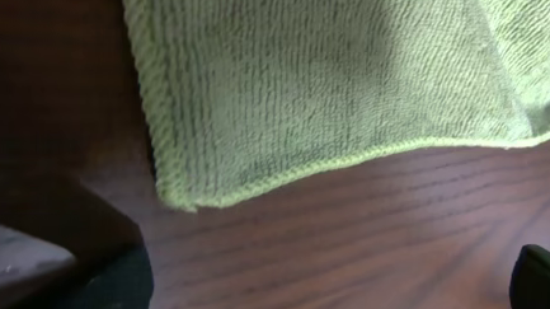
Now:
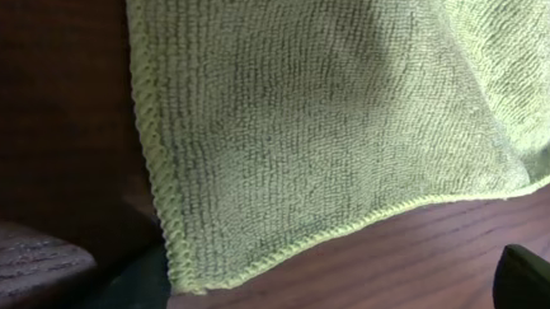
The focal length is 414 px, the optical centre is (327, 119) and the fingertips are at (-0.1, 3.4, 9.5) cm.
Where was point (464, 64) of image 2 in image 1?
out of view
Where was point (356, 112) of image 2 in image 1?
[360, 37]
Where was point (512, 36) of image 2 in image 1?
out of view
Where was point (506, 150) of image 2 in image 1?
[511, 95]
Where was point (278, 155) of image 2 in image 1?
[277, 73]
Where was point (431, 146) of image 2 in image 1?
[435, 84]
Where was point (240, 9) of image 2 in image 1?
out of view
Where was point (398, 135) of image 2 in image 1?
[402, 68]
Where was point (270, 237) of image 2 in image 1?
[265, 160]
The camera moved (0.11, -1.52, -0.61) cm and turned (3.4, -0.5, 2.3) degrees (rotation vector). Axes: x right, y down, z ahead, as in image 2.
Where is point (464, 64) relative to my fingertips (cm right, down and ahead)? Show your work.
Same point in image 1: out of view, so can't triangulate
Depth by eye ≈ 14.6 cm
Right of the camera = (x - centre x) · depth / focal length = (464 - 327) · 14.6 / 414 = 4.8 cm
Down from the camera = (y - centre y) · depth / focal length = (64 - 119) · 14.6 / 414 = -1.9 cm
Offset = (right, down, depth) - fingertips = (4.8, -1.9, 14.6) - (-0.1, 3.4, 9.5) = (4.9, -5.3, 5.1) cm
Is that point where the fingertips would close? no
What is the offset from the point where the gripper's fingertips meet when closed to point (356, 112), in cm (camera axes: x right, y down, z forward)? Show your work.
Same point in image 1: (360, 37)
Lens distortion: small
Without the rotation = (360, 37) rotated by (-3.4, 0.5, -2.3) degrees = (360, 61)
Shift in y = 61 - 112 = -51 px
Pixels from centre = 61 - 119 = -58 px
Depth = (focal length · move down - pixels from centre · move ahead) / shift = (414 · (-1.52) - (-58) · (-0.61)) / (-51) = (-629.28 - 35.38) / (-51) = -664.66 / (-51) = 13.0 cm
Right of the camera = (x - centre x) · depth / focal length = (356 - 327) · 13.0 / 414 = 0.9 cm
Down from the camera = (y - centre y) · depth / focal length = (112 - 119) · 13.0 / 414 = -0.2 cm
Offset = (right, down, depth) - fingertips = (0.9, -0.2, 13.0) - (-0.1, 3.4, 9.5) = (1.0, -3.6, 3.5) cm
Is that point where the fingertips would close? no
